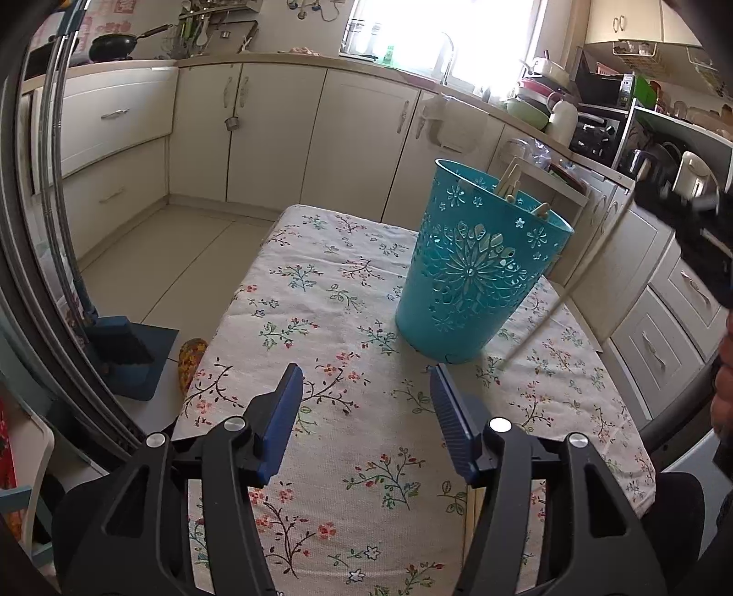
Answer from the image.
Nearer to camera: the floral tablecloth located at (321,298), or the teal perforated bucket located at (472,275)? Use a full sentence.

Of the floral tablecloth located at (321,298) and the teal perforated bucket located at (472,275), the shallower in depth is the teal perforated bucket.

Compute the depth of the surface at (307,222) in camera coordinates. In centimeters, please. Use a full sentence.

Along the camera's viewing axis, the surface at (307,222) is 38.8 cm out.

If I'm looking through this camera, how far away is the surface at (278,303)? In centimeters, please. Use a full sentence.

The surface at (278,303) is at a depth of 25.5 cm.

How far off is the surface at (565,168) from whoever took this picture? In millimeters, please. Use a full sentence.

The surface at (565,168) sits 793 mm from the camera.

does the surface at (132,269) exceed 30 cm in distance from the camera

yes

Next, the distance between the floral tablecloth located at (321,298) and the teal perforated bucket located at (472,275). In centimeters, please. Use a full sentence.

The floral tablecloth located at (321,298) and the teal perforated bucket located at (472,275) sit about 14.9 cm from each other.

